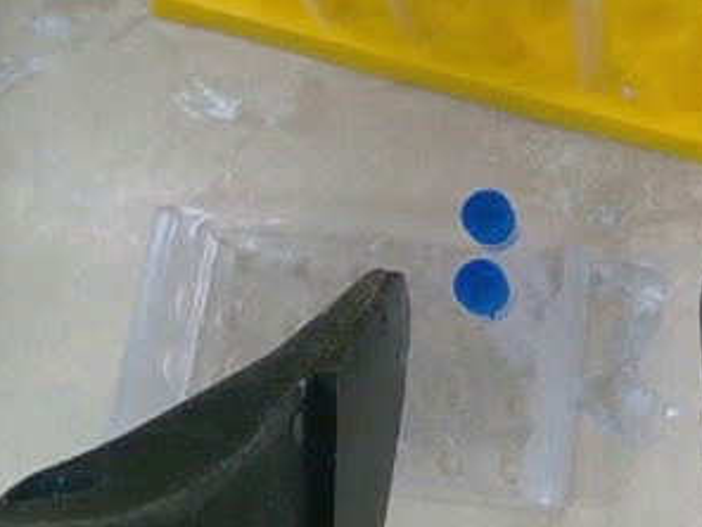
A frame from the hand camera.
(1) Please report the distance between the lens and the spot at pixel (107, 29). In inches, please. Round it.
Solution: 15
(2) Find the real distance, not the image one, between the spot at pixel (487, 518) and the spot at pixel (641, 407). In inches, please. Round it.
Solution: 2
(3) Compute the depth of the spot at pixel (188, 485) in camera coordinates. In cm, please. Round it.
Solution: 8
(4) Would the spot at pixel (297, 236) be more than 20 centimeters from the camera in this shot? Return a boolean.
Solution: True
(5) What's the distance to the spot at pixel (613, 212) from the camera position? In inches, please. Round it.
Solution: 13
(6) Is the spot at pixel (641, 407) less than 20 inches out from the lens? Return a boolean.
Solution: True
